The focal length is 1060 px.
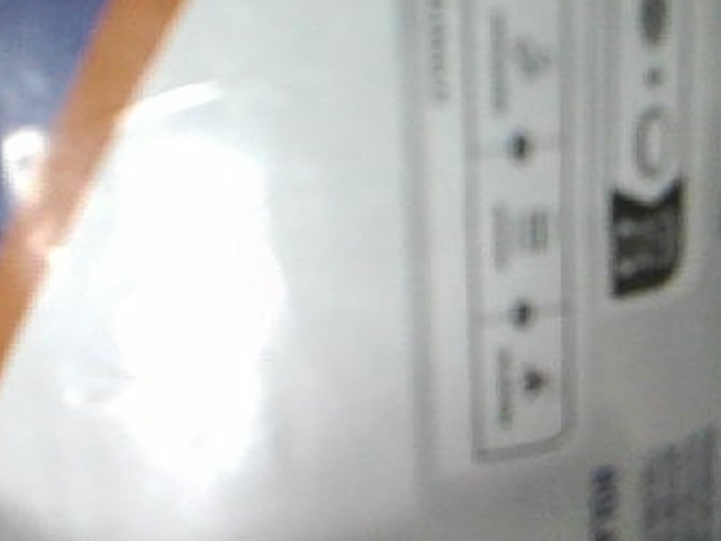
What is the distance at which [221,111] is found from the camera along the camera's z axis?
0.065 meters

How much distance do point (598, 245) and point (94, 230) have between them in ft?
0.107

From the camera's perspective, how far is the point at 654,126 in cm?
7.0

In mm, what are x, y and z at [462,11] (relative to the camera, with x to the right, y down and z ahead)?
(6, -16, 64)

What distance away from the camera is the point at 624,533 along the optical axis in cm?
7.6

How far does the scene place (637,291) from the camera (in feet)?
0.237

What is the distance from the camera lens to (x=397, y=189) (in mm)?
66

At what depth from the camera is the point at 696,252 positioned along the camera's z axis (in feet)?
0.242

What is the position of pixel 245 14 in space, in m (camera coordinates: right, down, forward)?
(-0.007, -0.015, 0.064)

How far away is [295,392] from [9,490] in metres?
0.023

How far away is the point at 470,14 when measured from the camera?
0.211 ft

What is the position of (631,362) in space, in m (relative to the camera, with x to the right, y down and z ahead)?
(0.018, 0.006, 0.073)

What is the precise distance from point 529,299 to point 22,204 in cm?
3.3

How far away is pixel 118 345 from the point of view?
7.0 centimetres

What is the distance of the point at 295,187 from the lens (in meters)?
0.066
